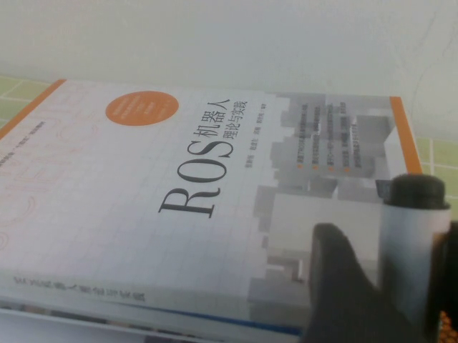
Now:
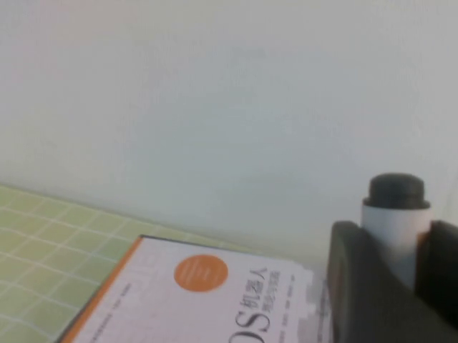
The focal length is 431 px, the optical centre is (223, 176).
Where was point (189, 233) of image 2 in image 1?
hidden
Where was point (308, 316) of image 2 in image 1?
[285, 139]
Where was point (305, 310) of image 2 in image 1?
[281, 134]
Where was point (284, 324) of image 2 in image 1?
[252, 149]
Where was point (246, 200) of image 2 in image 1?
[203, 41]
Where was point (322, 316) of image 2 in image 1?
[302, 138]
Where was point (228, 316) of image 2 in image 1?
[177, 146]
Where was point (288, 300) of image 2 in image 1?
[257, 126]
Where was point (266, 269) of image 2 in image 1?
[229, 100]
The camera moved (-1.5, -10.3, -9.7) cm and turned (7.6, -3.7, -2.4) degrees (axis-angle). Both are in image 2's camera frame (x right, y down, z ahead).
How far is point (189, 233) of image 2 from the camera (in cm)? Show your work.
Match in image 1: hidden, so can't triangulate
Depth: about 57.7 cm
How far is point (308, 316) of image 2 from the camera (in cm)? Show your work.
Match in image 1: (285, 139)
Lens distortion: small
With the camera's turn undone = (285, 139) rotated by (-7.6, 3.7, 2.4) degrees = (314, 199)
Parallax in y = 199 - 316 = -117 px
Pixels from centre = 199 - 176 = 23 px
Depth = (focal length * move down - pixels from centre * move ahead) / parallax = (431 * (-10.3) - 23 * (-9.7)) / (-117) = (-4439.3 - (-223.1)) / (-117) = -4216.2 / (-117) = 36.0 cm
